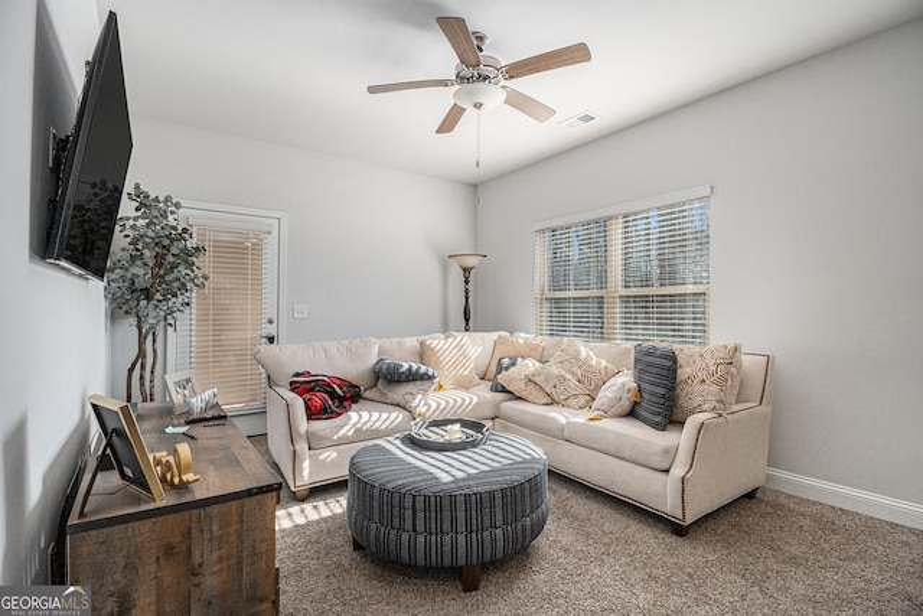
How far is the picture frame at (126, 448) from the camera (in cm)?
118.2
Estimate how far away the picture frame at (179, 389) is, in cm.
243.6
